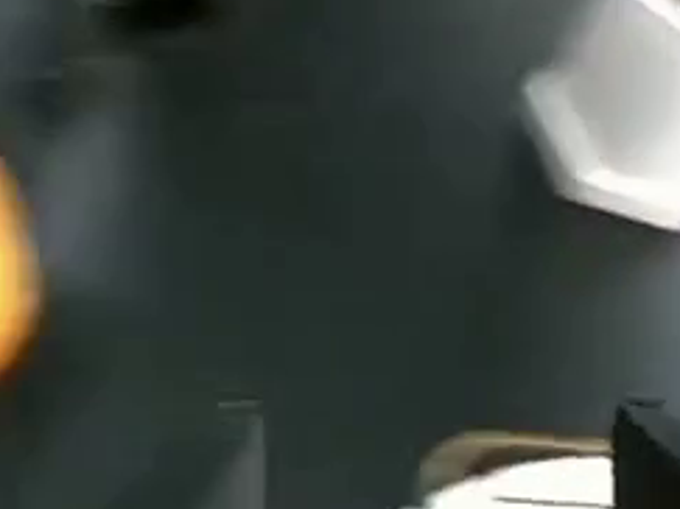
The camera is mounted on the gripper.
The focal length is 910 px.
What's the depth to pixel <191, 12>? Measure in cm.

23.0 centimetres

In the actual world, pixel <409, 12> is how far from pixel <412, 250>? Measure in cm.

17.7 centimetres

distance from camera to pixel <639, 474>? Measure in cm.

9.3 centimetres

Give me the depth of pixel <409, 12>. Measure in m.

0.569 metres

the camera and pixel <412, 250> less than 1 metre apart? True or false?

true

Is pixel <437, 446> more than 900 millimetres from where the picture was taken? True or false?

false

